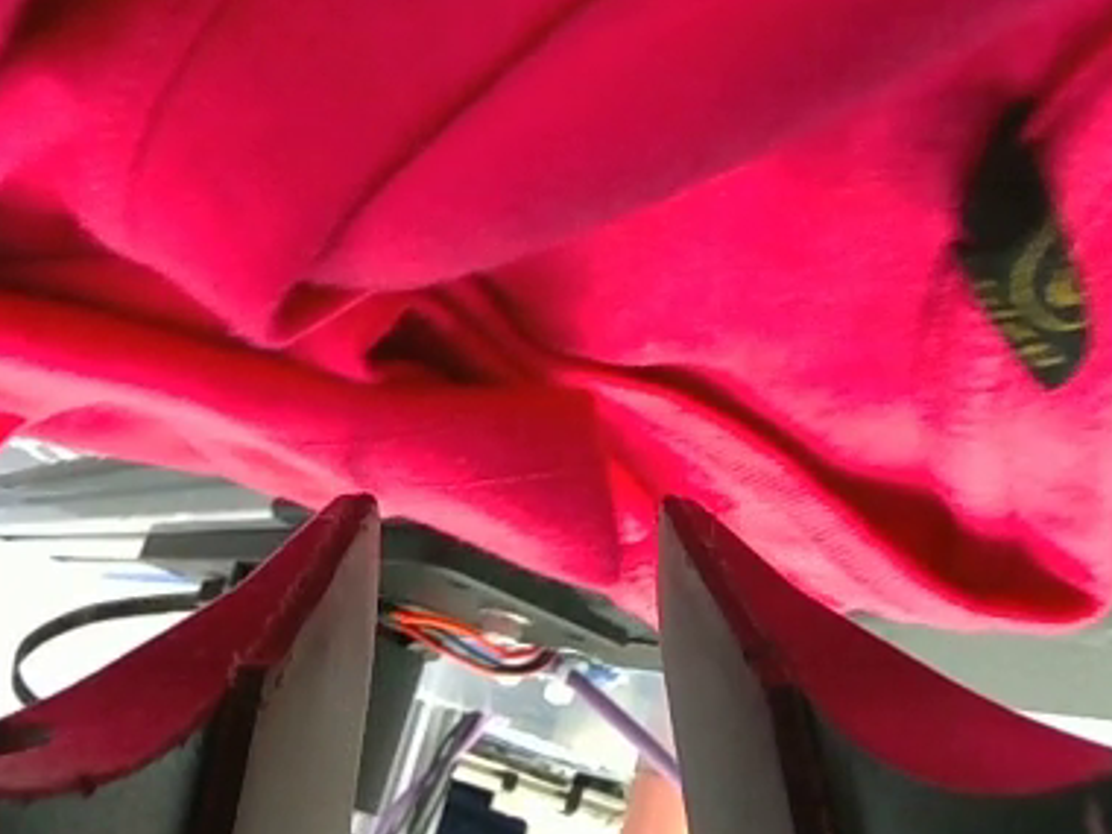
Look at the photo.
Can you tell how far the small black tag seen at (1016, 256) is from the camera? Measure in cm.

Approximately 9.0cm.

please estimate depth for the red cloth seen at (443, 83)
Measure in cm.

Approximately 9.2cm.

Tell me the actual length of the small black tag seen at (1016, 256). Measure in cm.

Approximately 2.1cm.

